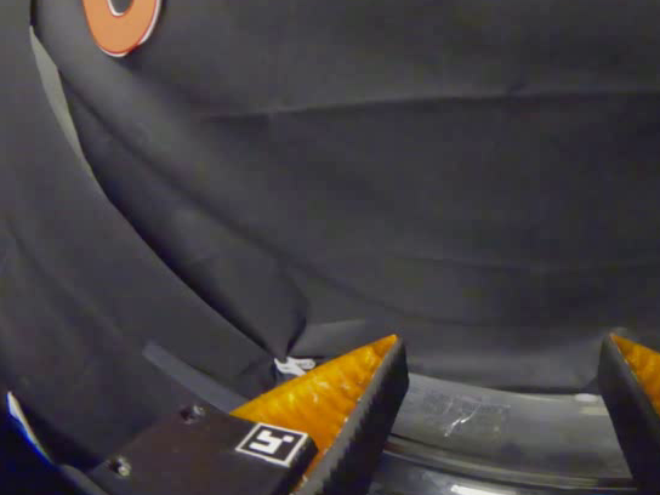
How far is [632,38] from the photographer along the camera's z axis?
7.60 inches

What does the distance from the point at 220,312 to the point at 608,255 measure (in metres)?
0.942

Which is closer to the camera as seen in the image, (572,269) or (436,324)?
(572,269)

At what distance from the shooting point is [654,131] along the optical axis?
24.7 centimetres

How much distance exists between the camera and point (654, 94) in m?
0.220

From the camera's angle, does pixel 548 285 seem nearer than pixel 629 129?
No

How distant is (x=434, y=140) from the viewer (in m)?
0.386

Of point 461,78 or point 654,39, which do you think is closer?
point 654,39

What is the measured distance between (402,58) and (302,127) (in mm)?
176

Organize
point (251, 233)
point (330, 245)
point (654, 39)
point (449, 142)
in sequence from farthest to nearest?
point (251, 233) → point (330, 245) → point (449, 142) → point (654, 39)

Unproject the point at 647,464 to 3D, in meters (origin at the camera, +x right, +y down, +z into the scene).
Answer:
(0.072, 0.075, 0.065)

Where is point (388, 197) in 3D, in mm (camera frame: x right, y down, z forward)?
(76, -74, 498)

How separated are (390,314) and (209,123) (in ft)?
1.756

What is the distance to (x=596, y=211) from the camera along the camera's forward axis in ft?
1.172

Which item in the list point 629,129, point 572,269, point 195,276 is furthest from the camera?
point 195,276

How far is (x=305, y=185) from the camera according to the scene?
558 millimetres

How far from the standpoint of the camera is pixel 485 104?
1.054 feet

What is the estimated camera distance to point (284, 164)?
54.3cm

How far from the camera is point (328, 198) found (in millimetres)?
560

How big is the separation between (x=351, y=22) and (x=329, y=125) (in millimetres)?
148

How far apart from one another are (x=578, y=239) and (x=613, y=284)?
126mm

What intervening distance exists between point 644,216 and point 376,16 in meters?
0.383

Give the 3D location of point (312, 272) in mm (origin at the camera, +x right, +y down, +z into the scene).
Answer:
(-38, 56, 788)
